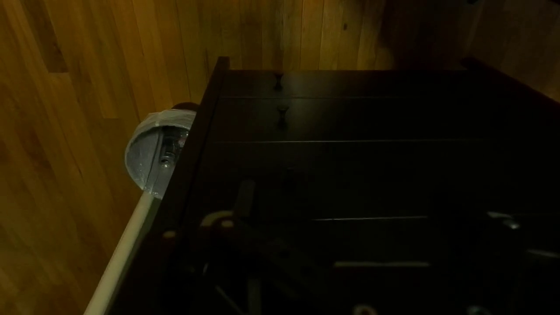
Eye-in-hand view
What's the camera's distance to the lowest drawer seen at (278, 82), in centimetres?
84.6 centimetres
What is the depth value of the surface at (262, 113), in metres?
0.694 metres
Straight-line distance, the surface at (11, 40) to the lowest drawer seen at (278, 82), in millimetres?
836 millimetres
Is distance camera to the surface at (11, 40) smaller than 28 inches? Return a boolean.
false
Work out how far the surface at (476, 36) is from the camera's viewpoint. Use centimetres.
105.7 centimetres
